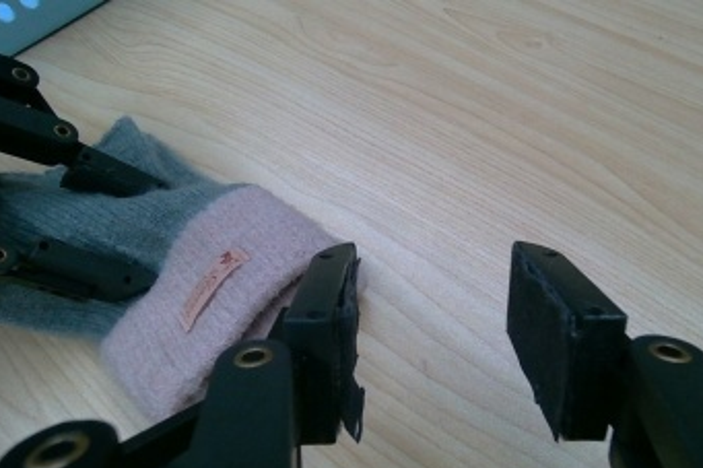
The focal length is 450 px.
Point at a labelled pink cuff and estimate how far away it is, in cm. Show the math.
Pixel: (244, 248)
Edge pixels: (136, 403), (283, 202)
Size in pixels = √((283 − 136)² + (403 − 202)²) = 249 px
True size ≈ 8.6 cm
Depth = focal length × true size ÷ size in pixels = 450 × 8.6 ÷ 249 = 15.5 cm
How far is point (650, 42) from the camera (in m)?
0.27
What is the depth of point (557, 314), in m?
0.08
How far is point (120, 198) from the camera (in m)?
0.17
